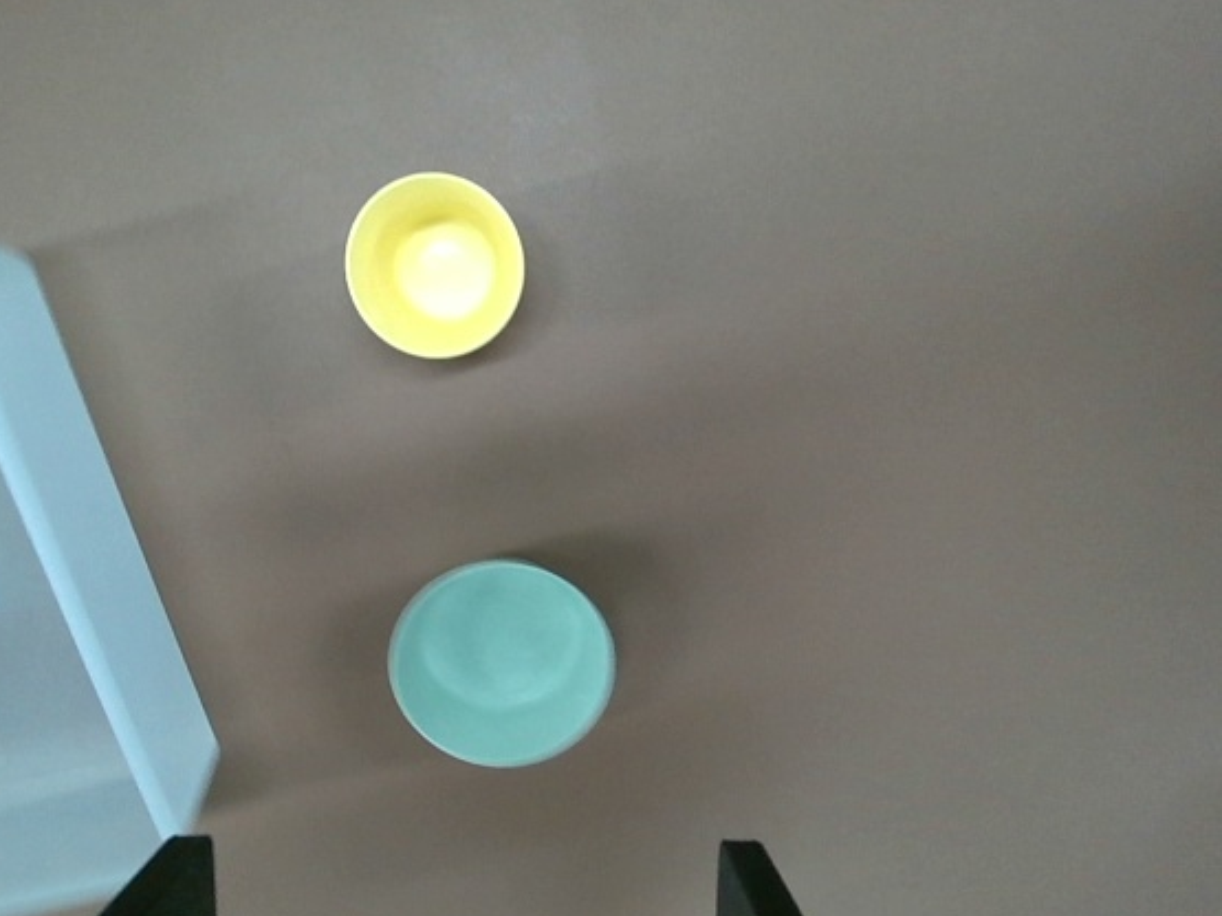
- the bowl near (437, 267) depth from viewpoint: 43 cm
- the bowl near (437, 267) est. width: 8 cm
